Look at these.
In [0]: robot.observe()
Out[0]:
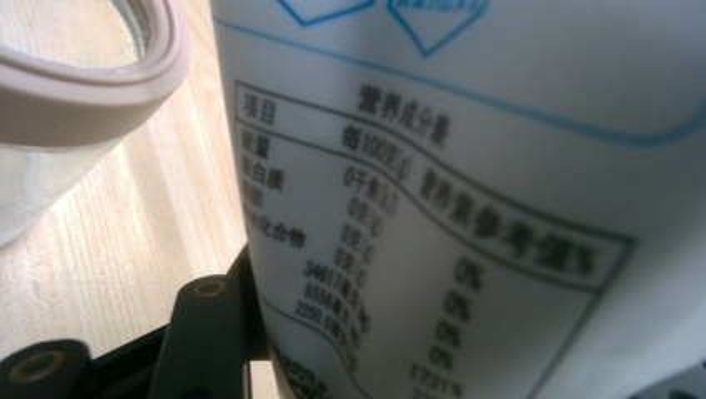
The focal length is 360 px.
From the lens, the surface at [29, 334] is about 0.117 metres away.
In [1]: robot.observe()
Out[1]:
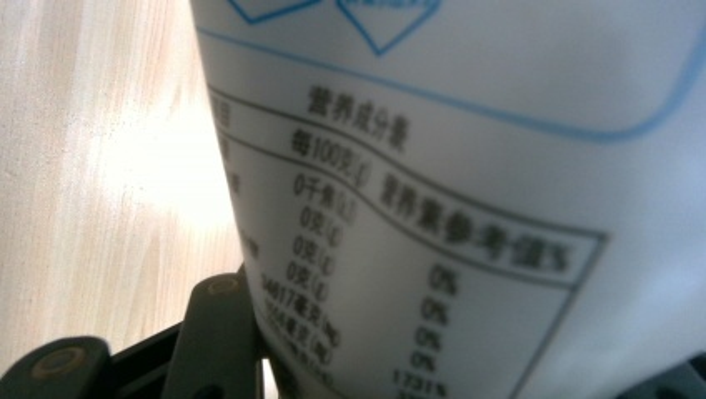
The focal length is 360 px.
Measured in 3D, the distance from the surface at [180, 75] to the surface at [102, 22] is 0.062 metres.
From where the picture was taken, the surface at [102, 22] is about 0.156 metres away.
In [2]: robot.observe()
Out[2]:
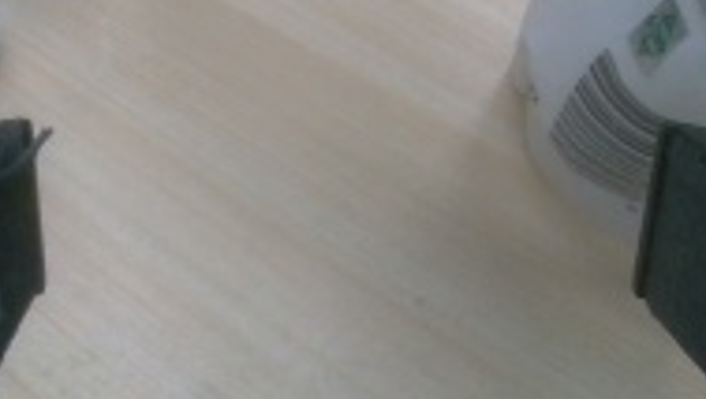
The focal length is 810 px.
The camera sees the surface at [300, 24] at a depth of 0.235 metres.
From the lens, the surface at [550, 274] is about 0.192 metres away.
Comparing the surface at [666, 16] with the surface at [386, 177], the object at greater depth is the surface at [386, 177].
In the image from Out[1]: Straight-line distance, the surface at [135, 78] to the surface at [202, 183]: 0.095 metres.
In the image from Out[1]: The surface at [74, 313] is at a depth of 0.158 metres.
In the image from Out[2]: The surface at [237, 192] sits 0.194 metres from the camera.
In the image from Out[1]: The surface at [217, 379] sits 0.062 metres from the camera.
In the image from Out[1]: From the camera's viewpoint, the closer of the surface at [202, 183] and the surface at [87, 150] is the surface at [87, 150].
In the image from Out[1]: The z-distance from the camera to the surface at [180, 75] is 0.217 metres.
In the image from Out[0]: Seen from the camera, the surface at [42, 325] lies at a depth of 0.121 metres.
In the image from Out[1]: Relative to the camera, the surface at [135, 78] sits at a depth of 0.180 metres.
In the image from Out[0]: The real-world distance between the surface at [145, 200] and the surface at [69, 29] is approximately 0.098 metres.
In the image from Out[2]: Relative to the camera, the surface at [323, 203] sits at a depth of 0.196 metres.
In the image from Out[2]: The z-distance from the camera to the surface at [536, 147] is 0.205 metres.
